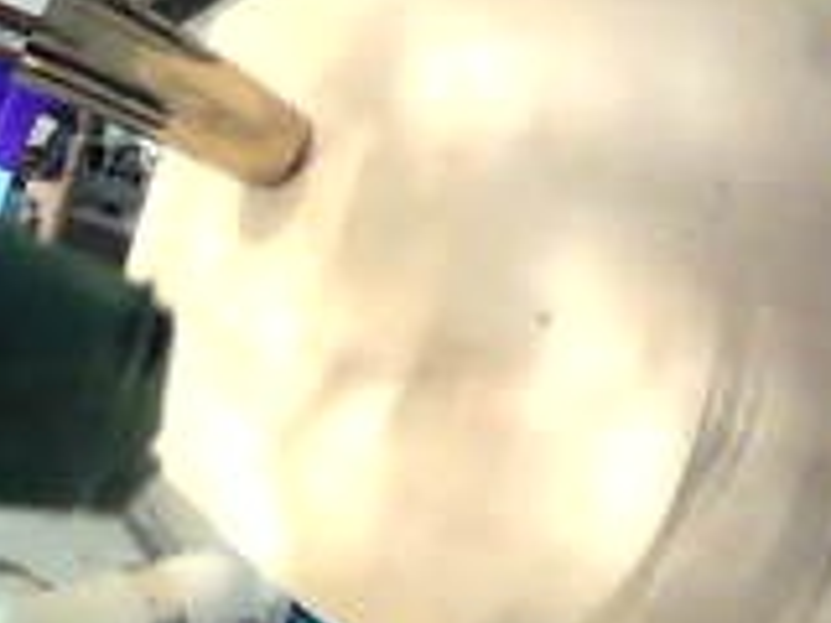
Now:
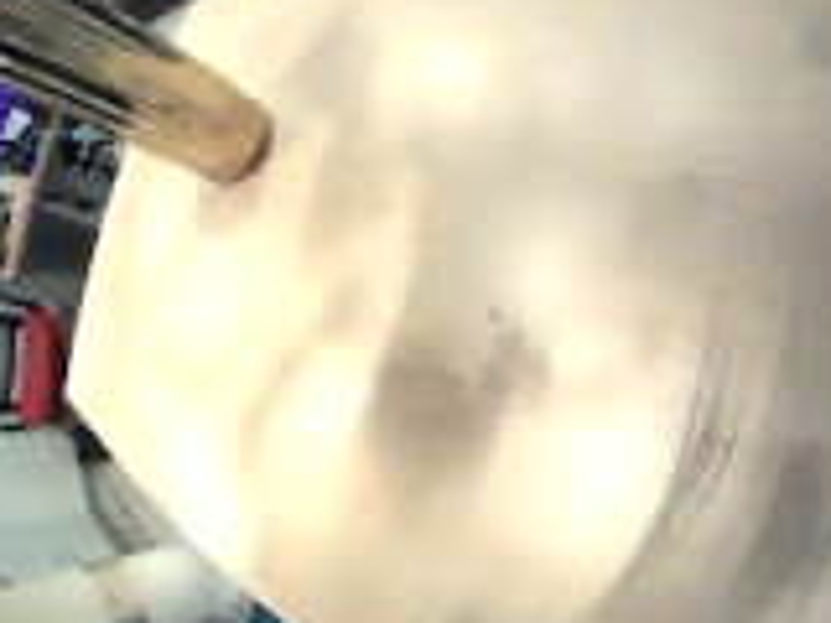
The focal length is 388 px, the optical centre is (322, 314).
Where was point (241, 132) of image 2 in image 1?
[281, 136]
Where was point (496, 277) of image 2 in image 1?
[527, 281]
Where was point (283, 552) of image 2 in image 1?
[319, 554]
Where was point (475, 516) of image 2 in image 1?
[506, 515]
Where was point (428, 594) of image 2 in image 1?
[459, 591]
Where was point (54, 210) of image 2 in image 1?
[82, 215]
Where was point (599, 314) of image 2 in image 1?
[628, 317]
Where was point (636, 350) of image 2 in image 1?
[664, 352]
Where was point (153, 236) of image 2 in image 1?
[188, 241]
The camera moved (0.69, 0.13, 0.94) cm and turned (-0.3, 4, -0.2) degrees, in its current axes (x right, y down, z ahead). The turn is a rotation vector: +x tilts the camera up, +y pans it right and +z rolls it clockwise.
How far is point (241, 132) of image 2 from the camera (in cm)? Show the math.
Same point in image 1: (281, 136)
Lens distortion: too large to triangulate
Estimated depth ≈ 35.6 cm
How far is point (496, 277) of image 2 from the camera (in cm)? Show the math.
Same point in image 1: (527, 281)
Lens distortion: too large to triangulate
Estimated depth ≈ 24.2 cm
